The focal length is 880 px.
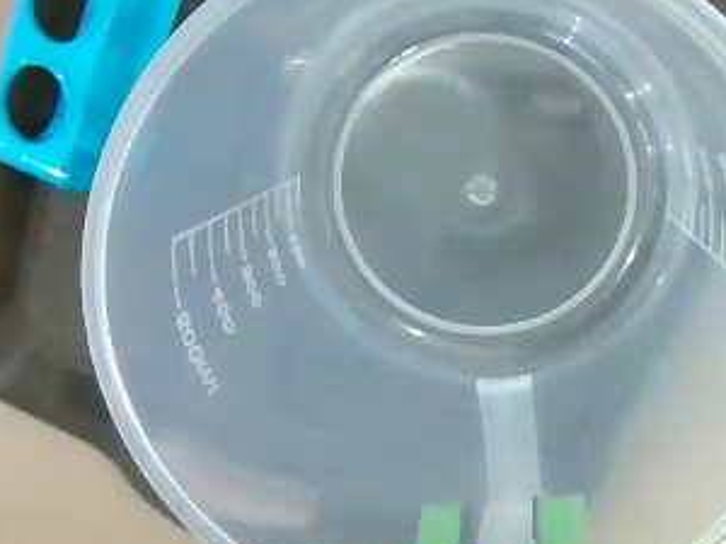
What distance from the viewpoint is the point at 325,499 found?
135 mm

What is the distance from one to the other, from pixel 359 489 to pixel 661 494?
0.049 meters

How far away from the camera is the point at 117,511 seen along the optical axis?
16.67 inches

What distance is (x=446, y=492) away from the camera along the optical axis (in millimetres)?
148

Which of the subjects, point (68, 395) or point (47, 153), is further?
point (68, 395)

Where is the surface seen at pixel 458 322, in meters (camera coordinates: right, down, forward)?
(0.022, 0.012, 0.201)

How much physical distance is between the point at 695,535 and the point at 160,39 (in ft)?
0.930

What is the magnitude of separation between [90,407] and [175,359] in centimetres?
28.3

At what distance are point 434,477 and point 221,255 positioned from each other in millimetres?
54

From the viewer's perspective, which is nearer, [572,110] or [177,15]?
[572,110]

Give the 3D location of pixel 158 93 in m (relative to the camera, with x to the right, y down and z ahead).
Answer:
(-0.024, -0.021, 0.101)

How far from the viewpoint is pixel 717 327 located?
0.132 m

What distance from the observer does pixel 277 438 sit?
0.459ft

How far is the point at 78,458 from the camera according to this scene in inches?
16.44

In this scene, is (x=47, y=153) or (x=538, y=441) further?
(x=47, y=153)

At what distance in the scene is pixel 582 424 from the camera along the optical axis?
6.26 inches

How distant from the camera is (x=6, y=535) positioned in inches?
17.52

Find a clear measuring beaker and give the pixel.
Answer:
(473, 187)
